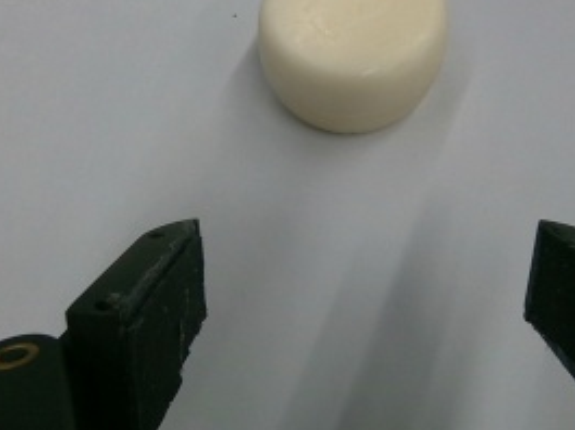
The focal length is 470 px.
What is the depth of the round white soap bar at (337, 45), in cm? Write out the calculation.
Physical size ~ 6.1 cm
Opposite edges: (259, 45), (443, 45)
Size in the image = 443 - 259 = 184 px
Depth = focal length * physical size / size in the image = 470 * 6.1 / 184 = 15.6 cm
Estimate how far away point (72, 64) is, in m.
0.20
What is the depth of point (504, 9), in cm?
20.1
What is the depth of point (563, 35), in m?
0.20
